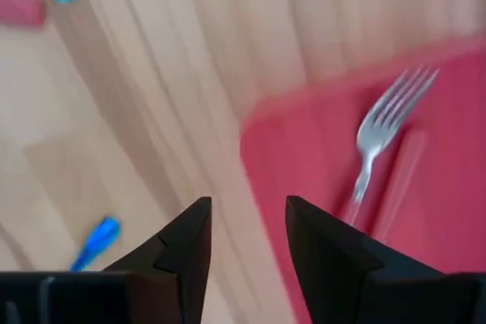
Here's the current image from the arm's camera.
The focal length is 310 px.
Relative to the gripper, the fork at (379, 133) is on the right.
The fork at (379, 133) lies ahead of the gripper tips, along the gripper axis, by 11 centimeters.
